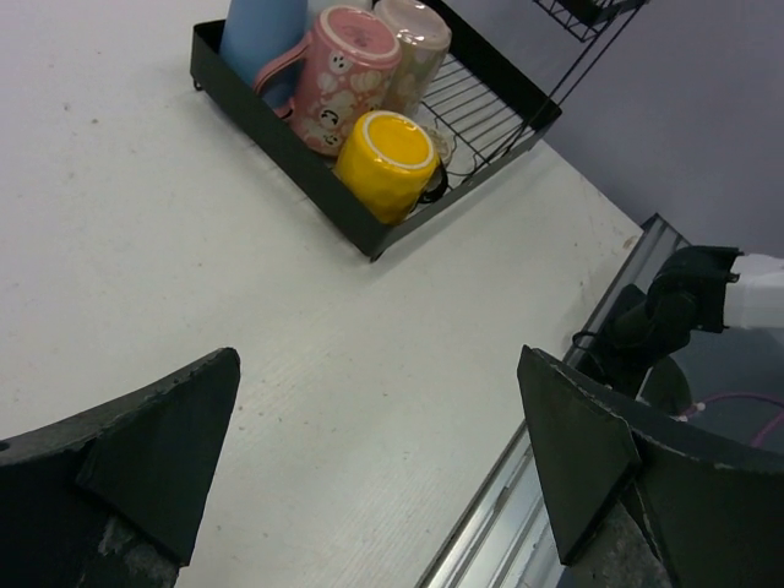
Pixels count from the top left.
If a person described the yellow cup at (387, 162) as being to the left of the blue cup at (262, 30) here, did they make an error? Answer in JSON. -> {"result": "yes"}
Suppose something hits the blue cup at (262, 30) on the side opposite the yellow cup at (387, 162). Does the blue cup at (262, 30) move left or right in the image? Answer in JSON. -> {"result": "right"}
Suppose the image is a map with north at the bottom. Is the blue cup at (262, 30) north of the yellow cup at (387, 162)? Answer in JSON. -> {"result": "no"}
